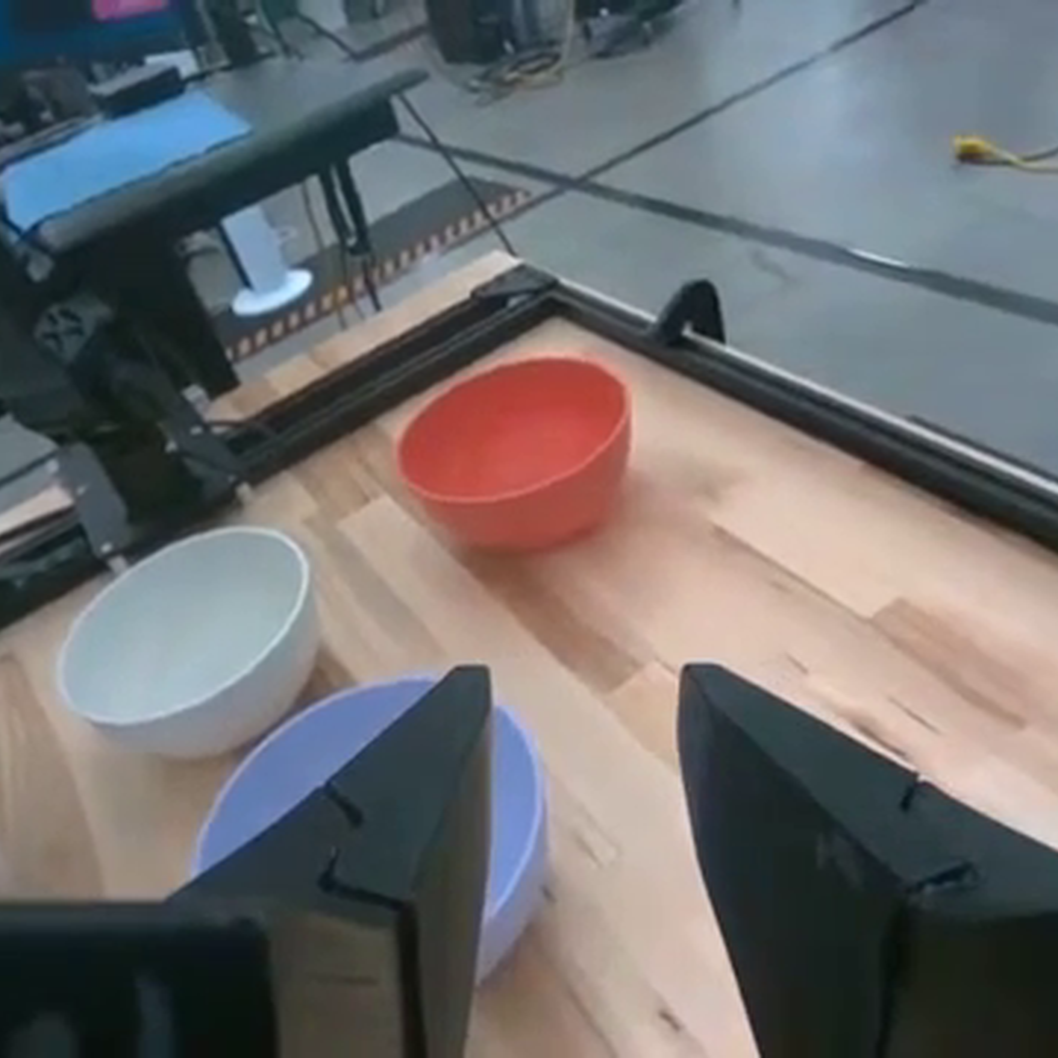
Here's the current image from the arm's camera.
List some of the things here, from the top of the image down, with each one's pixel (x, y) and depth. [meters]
red bowl: [530, 454], 0.657 m
white bowl: [207, 642], 0.593 m

